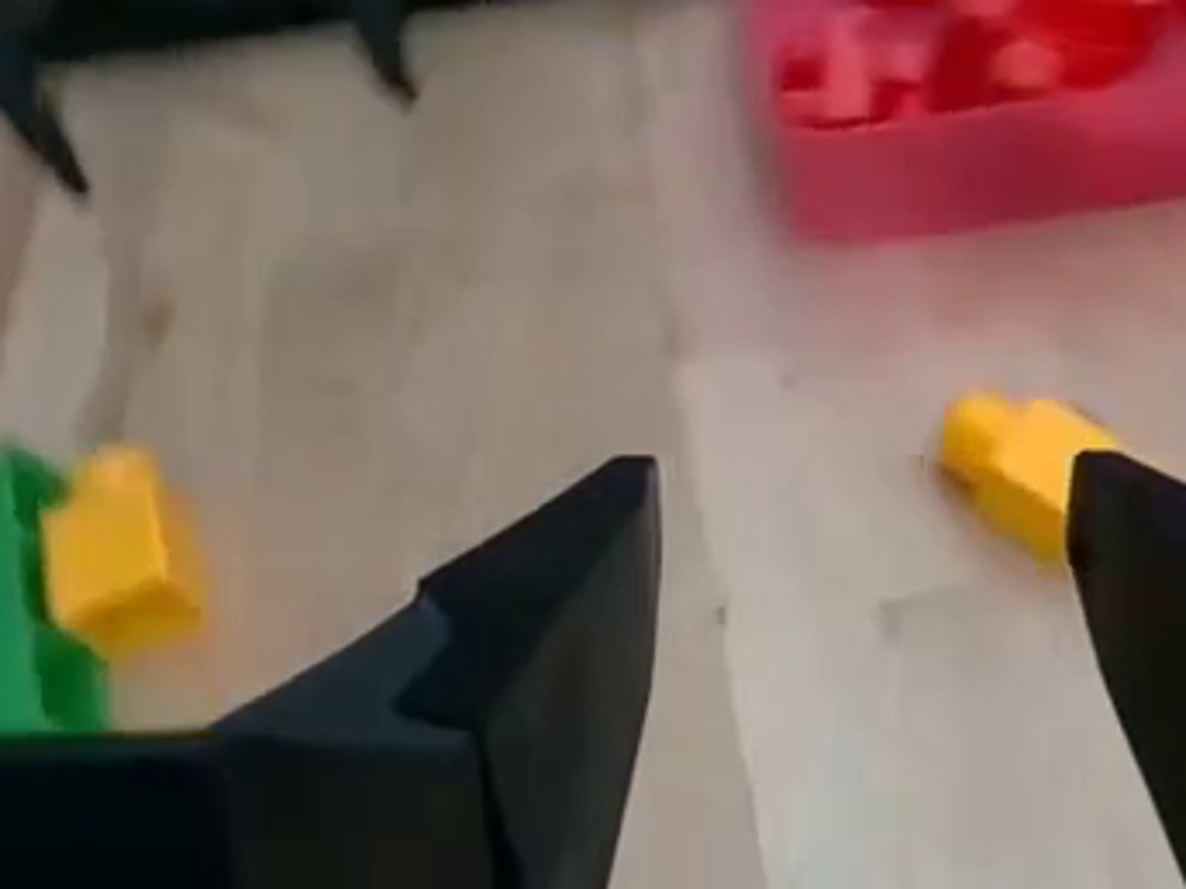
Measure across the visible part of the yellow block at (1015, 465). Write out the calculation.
Real size ~ 4.2 cm
Edges: (989, 526), (1045, 400)
Apparent size = sqrt((1045 - 989)**2 + (526 - 400)**2) = 138 px
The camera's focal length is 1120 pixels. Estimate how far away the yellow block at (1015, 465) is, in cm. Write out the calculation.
Depth = focal length * real size / apparent size = 1120 * 4.2 / 138 = 34.1 cm
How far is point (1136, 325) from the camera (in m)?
0.40
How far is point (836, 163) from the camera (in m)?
0.38
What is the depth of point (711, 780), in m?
0.31
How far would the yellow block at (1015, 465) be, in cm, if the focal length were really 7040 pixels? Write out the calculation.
Depth = focal length * real size / apparent size = 7040 * 4.2 / 138 = 214.3 cm
